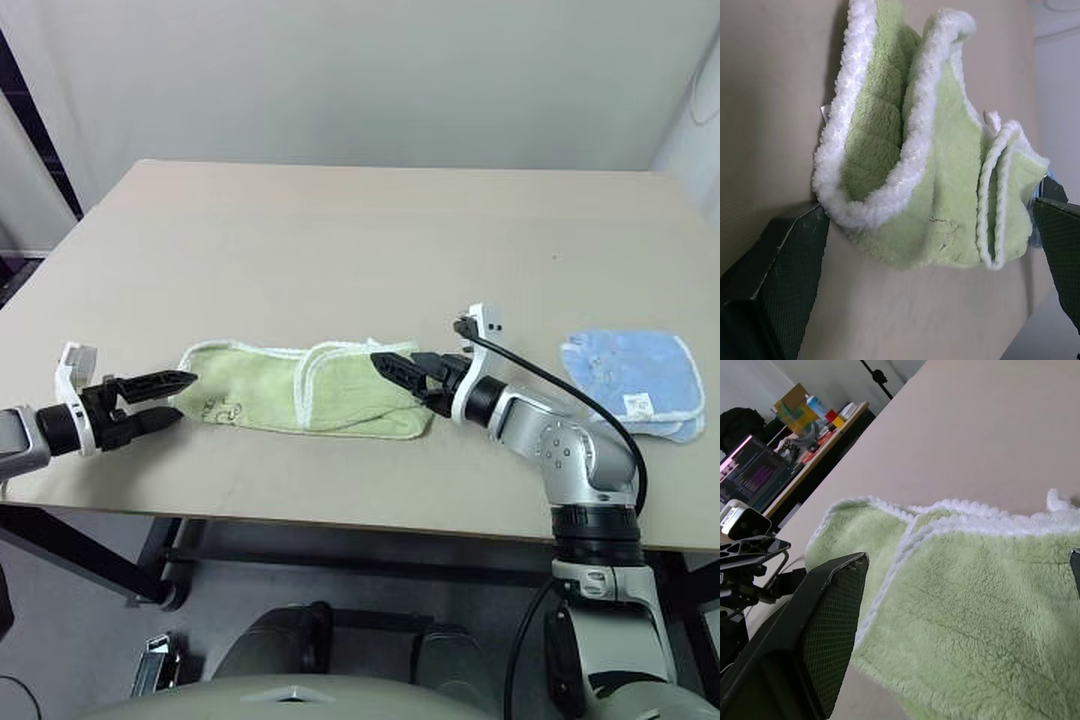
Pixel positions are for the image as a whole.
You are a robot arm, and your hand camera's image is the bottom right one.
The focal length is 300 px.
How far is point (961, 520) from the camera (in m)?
0.175
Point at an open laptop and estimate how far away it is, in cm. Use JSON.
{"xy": [748, 470], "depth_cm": 112.8}
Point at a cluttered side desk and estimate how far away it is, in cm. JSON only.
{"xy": [817, 436], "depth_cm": 128.0}
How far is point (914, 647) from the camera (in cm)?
14.3
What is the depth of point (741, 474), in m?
1.119
